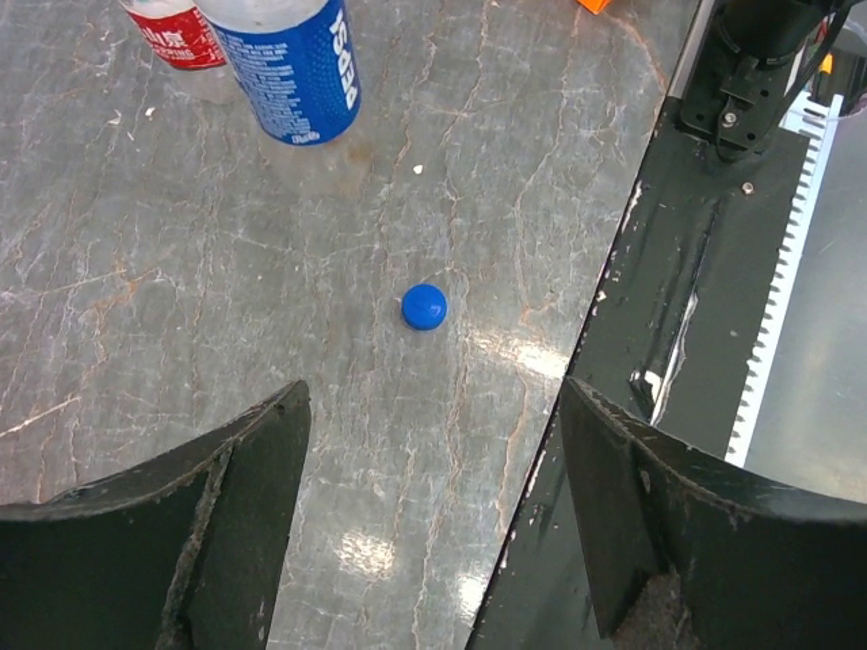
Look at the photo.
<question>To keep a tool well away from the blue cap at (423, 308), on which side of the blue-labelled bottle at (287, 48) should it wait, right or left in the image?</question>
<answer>left</answer>
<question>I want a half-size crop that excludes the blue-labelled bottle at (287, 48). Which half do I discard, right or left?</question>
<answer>left</answer>
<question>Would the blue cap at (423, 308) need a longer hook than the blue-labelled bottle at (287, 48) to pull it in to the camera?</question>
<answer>yes</answer>
